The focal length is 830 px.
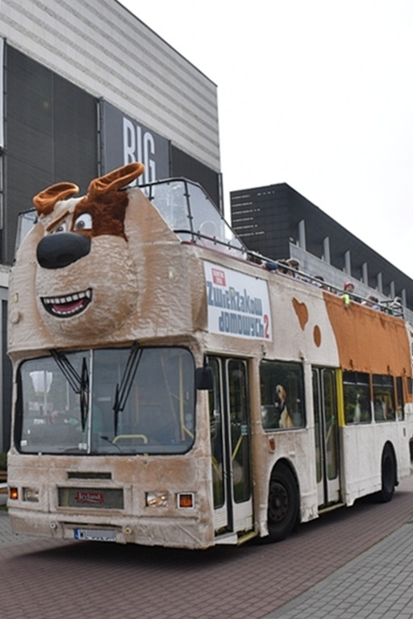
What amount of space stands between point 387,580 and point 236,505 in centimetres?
196

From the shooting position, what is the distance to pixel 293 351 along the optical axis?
1115cm

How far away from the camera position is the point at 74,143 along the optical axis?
2675 centimetres

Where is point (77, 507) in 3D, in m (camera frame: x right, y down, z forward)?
(-1.41, 2.15, 9.01)

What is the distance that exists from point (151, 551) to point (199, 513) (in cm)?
180

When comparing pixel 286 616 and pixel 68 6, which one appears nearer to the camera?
pixel 286 616

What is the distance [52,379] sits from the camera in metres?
9.48

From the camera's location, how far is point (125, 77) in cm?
3033

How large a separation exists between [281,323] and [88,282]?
3.03 m

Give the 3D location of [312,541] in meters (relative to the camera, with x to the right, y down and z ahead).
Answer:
(1.36, 2.97, 10.60)

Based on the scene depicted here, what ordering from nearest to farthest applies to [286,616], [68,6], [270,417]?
[286,616], [270,417], [68,6]

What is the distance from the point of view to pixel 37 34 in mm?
25359

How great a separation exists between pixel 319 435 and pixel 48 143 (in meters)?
16.5

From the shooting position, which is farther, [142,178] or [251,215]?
[251,215]

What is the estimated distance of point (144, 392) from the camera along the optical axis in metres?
8.78

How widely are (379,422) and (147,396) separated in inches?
276

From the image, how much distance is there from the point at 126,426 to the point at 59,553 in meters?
2.26

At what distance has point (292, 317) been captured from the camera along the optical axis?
1128cm

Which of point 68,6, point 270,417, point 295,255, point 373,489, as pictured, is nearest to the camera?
point 270,417

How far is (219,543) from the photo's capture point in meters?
8.72

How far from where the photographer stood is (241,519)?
9.27 metres

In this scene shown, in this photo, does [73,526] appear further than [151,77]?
No

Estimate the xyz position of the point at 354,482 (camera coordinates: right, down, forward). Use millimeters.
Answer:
(2309, 2700, 12922)
